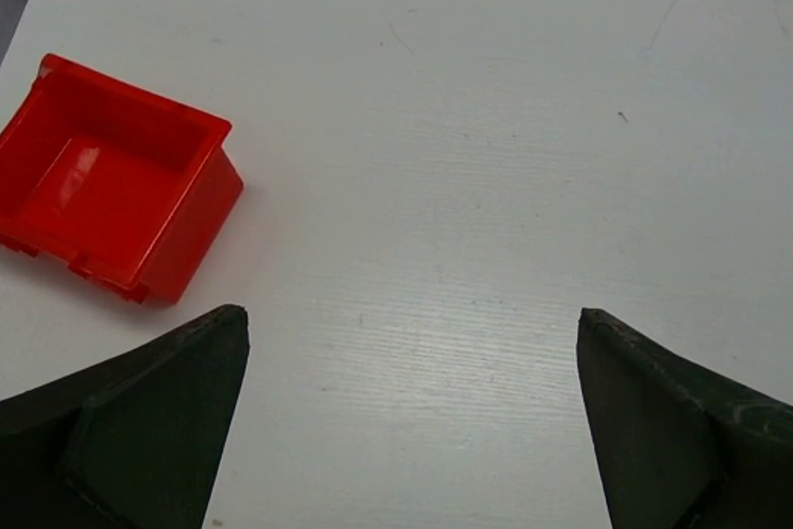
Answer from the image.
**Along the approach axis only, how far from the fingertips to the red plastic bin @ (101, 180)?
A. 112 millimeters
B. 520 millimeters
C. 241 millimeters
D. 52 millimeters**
C

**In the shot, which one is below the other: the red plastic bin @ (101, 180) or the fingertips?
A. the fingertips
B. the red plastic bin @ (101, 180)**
A

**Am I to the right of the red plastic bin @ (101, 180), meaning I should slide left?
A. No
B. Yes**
B

